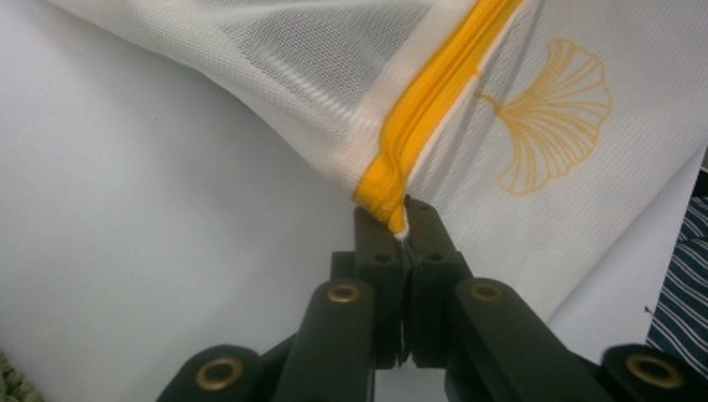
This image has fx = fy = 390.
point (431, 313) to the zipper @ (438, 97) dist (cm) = 5.9
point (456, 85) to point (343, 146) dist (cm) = 4.3
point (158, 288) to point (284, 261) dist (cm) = 4.0
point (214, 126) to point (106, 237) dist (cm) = 5.7
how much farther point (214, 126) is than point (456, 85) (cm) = 4.4
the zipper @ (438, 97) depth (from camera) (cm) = 10.6
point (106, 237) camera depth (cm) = 13.0
